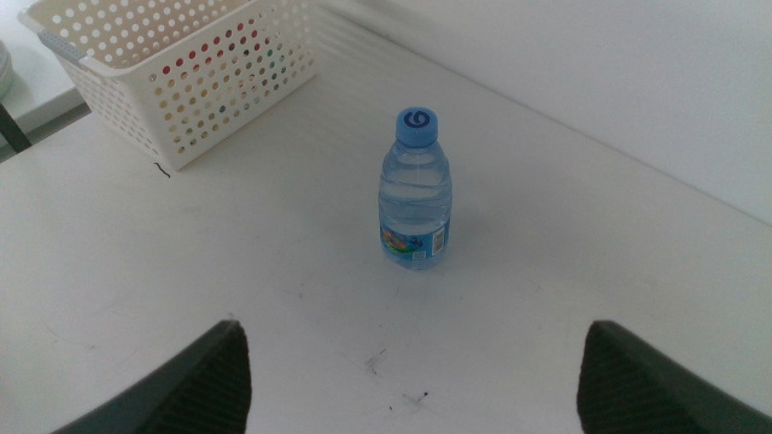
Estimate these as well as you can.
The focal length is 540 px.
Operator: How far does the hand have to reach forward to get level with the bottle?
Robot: 319 mm.
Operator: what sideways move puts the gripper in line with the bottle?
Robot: Right by 17 mm.
